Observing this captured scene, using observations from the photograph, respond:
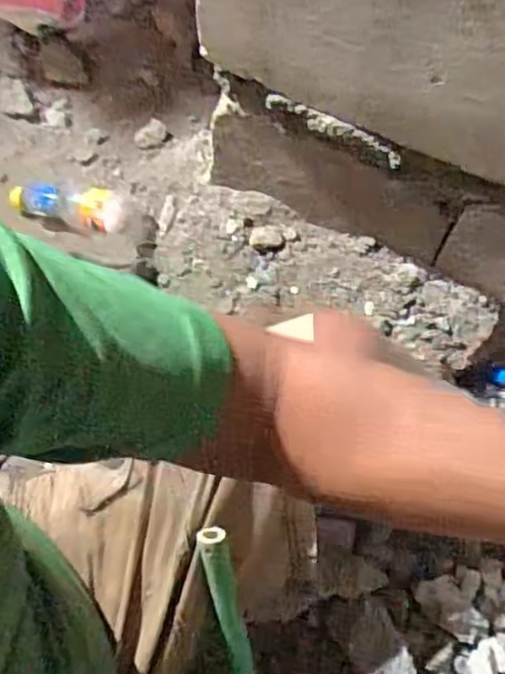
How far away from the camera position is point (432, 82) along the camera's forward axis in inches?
20.97

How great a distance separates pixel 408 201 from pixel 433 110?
0.127 metres

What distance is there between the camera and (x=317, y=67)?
58.6 cm

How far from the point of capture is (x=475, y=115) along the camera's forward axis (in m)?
0.539

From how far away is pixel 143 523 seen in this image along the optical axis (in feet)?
1.709

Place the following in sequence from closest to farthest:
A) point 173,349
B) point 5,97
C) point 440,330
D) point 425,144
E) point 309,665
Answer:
point 173,349
point 425,144
point 309,665
point 440,330
point 5,97

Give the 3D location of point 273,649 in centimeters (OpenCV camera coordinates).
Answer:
(2.1, 31.1, 65.9)

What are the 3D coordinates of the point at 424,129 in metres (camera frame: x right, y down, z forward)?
(0.149, -0.180, 0.576)

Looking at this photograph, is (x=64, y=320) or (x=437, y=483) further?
(x=437, y=483)

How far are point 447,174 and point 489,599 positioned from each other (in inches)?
17.63

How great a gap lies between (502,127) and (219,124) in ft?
1.005

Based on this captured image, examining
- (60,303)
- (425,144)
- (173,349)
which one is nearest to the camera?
(60,303)

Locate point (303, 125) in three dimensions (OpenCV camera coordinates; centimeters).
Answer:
(4.9, -20.3, 64.2)

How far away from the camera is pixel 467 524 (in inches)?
12.58

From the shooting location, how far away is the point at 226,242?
796mm

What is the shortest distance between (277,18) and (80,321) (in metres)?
0.402

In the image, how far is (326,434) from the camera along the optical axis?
0.334 meters

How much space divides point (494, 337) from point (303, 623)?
377 millimetres

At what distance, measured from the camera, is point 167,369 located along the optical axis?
304 millimetres

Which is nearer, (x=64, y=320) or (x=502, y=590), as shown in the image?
(x=64, y=320)

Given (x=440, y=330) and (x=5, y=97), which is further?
(x=5, y=97)

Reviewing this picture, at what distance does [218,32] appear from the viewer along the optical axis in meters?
0.607

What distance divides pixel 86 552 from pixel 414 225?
448mm
